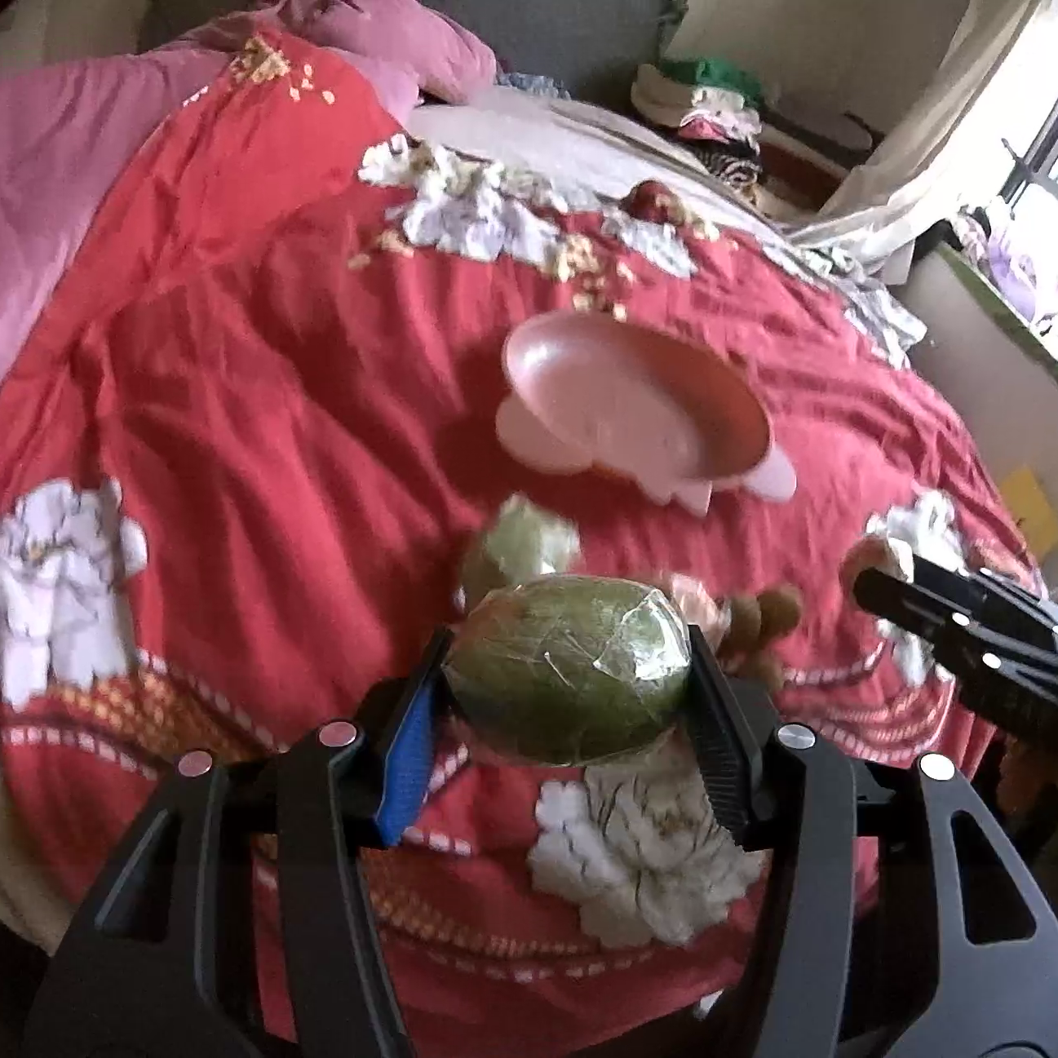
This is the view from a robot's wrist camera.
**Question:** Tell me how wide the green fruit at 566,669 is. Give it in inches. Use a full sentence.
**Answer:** To grasp the green fruit at 566,669, the gripper must open about 2.0in.

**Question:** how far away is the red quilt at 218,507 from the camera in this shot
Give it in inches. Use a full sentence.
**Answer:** Seen from the camera, the red quilt lies at a depth of 6.0in.

